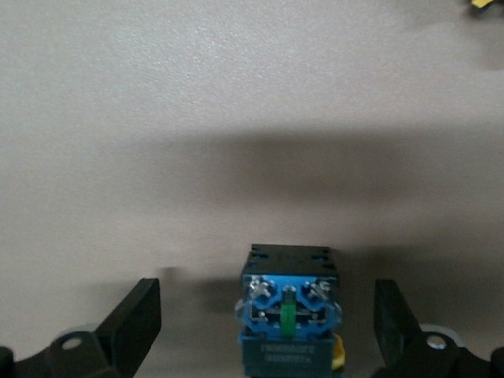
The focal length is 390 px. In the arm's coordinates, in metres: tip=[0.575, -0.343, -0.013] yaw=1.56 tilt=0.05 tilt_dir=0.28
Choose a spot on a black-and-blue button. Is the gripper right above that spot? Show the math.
Black-and-blue button: pixel (287, 304)
Spot straight below the gripper: (268, 289)
Gap right in the image ~ 0.008 m
Gap up in the image ~ 0.010 m (measured parallel to the ground, though from here the point appears below the landing spot)
Image right, in the arm's axes = (cos(yaw), sin(yaw)) = (cos(1.56), sin(1.56)) = (0.011, 1.000)
Image up, in the arm's axes = (-sin(yaw), cos(yaw)) = (-1.000, 0.011)
Move = gap right * image right + gap up * image up = 0.008 * (0.011, 1.000) + 0.010 * (-1.000, 0.011) = (-0.010, 0.008) m
New position = tip + move = (0.575, -0.343) + (-0.010, 0.008) = (0.565, -0.335) m
Length of the move = sqrt((-0.010)**2 + 0.008**2) = 0.013 m
Lined up (within 0.02 m)? 0.013 < 0.02, so yes
